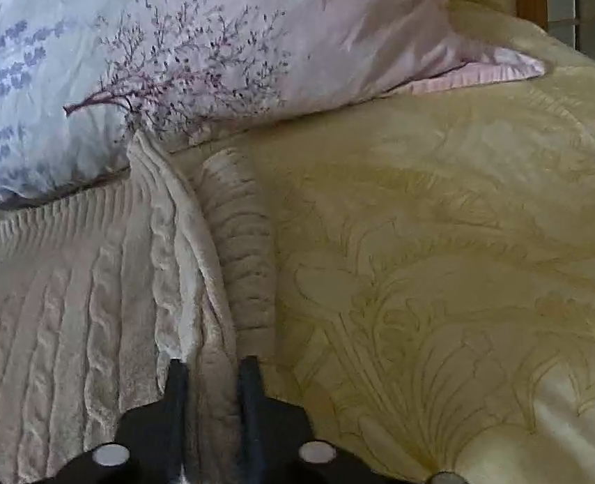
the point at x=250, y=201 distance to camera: 18.8 cm
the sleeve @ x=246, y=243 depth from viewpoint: 17.1 cm
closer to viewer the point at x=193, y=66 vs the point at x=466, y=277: the point at x=466, y=277
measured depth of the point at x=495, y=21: 35.2 cm
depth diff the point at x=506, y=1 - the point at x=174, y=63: 23.4 cm
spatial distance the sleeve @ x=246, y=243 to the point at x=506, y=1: 53.3 cm
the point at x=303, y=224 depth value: 20.4 cm
